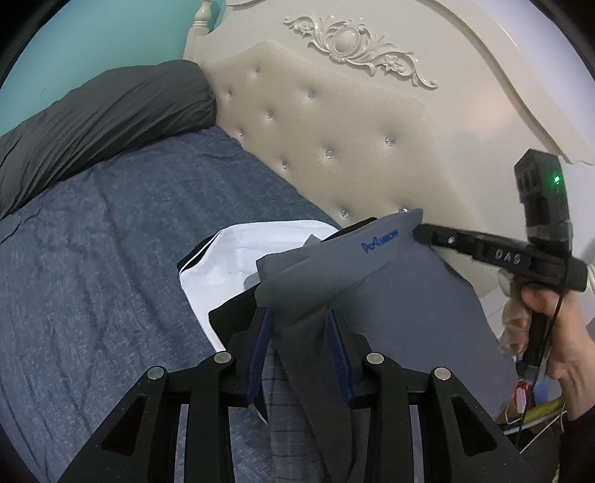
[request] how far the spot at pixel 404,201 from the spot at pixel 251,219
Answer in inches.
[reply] 11.6 inches.
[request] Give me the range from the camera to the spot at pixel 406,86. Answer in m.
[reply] 0.262 meters.
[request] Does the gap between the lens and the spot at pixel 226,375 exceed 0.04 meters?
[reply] Yes.
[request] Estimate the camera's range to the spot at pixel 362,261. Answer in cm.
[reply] 15.3 centimeters.
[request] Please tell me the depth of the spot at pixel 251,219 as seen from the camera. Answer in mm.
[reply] 462 millimeters.
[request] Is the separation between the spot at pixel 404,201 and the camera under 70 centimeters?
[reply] Yes.
